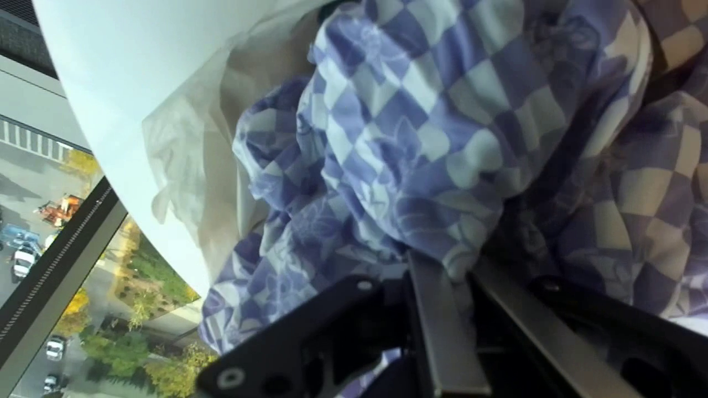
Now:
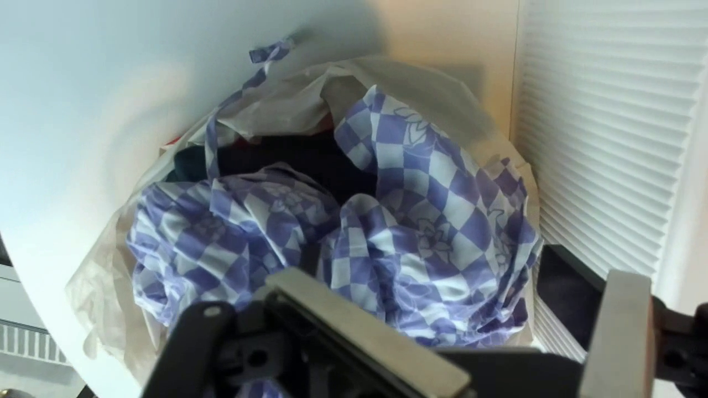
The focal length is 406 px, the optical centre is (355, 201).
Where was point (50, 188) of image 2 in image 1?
out of view
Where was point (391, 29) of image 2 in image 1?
out of view
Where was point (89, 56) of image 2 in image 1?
out of view
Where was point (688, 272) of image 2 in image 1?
out of view
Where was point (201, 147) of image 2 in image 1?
out of view
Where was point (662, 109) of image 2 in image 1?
out of view
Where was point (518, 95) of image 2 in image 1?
out of view
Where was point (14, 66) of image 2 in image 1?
out of view
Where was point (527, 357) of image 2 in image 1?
on the gripper
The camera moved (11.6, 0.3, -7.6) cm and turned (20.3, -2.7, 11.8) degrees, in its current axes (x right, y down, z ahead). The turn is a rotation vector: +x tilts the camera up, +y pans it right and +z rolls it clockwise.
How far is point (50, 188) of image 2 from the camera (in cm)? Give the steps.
Same point in image 1: out of view, so can't triangulate
Depth by eye ≈ 32.4 cm
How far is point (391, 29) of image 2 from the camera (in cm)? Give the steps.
Same point in image 1: out of view, so can't triangulate
Depth by eye ≈ 27.8 cm
